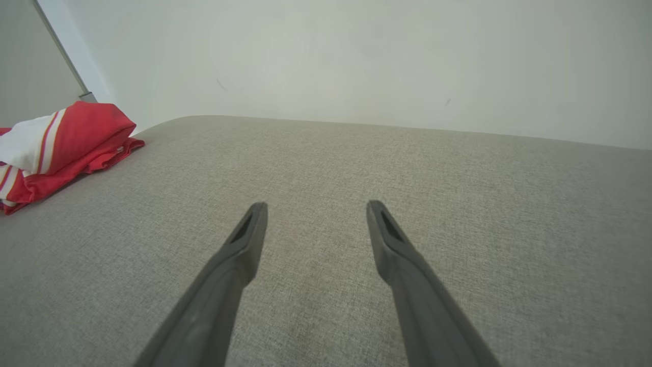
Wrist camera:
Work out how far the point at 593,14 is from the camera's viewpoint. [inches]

Looks like 12.6 in.

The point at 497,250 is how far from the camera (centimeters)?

About 18.1 cm from the camera.

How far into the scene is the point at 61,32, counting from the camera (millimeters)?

That's 752 mm.

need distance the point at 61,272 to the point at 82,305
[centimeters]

5.9 cm

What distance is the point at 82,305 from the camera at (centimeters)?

I'd estimate 19.2 cm.

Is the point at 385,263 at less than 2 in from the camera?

No

